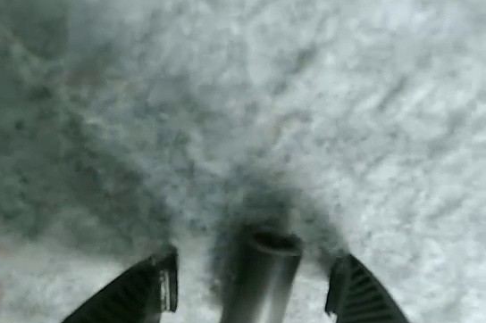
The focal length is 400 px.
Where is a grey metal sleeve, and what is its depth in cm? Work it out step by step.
Position in the image: (270, 253)
Opposite edges: (233, 286), (288, 300)
Span in pixels = √((288 − 233)² + (300 − 286)²) = 57 px
Real span ≈ 1.5 cm
Depth = focal length × real span / span in pixels = 400 × 1.5 / 57 = 10.5 cm
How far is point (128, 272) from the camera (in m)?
0.107
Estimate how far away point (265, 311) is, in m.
0.108
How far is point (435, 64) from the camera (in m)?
0.102
